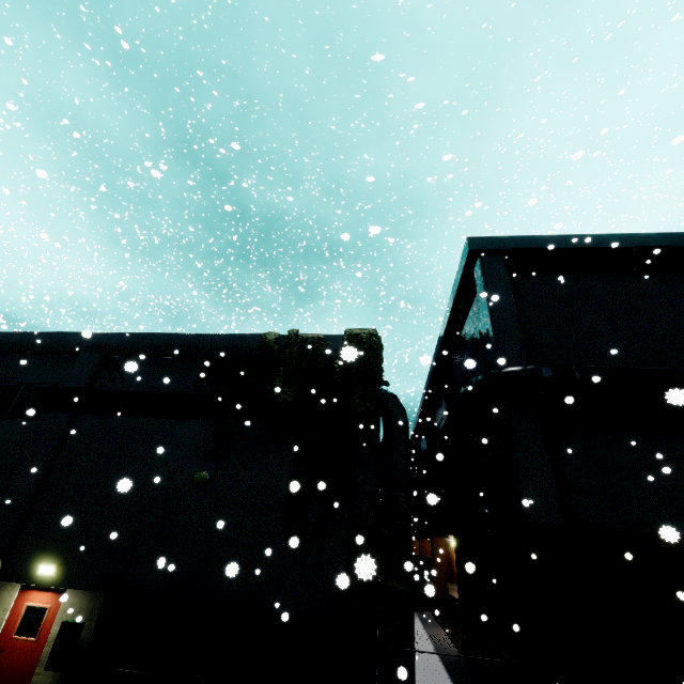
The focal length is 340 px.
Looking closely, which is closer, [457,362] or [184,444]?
[184,444]

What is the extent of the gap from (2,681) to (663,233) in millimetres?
25728

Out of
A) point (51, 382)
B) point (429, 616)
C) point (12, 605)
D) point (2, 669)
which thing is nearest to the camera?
point (2, 669)

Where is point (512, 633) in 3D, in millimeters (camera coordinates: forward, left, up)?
(11539, -5752, -9826)

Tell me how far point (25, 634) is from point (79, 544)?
7.40ft

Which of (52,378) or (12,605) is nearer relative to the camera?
(12,605)

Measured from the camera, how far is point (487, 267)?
14.0 meters

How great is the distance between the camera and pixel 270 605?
9133 millimetres

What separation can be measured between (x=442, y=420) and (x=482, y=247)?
50.8 feet

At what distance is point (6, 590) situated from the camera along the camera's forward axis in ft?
32.5

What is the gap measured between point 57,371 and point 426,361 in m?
15.6

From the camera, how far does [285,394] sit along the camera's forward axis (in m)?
11.8

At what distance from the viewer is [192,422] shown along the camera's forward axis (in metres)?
12.0

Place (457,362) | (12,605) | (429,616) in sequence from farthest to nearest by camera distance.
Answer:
(429,616), (457,362), (12,605)

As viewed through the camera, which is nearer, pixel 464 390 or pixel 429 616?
pixel 464 390

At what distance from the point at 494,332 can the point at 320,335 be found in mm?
6414

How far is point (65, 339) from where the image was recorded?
14.2 m

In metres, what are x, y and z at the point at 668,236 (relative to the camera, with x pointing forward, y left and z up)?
(13.50, -12.89, 4.16)

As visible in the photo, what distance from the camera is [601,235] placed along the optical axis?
1386 centimetres

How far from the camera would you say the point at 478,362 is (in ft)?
54.4

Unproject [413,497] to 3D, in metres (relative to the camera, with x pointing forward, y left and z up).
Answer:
(34.12, -7.09, -15.52)

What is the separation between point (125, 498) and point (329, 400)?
7.18 m

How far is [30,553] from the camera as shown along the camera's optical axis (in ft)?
34.0
